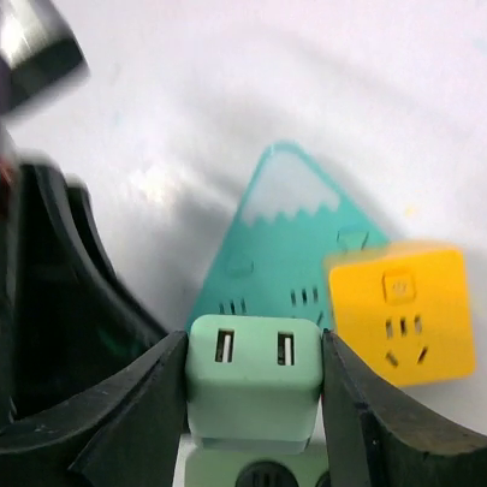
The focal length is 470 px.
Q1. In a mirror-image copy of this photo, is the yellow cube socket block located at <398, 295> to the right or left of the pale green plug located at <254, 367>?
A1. left

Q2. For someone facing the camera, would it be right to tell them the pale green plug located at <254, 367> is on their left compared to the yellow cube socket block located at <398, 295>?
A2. no

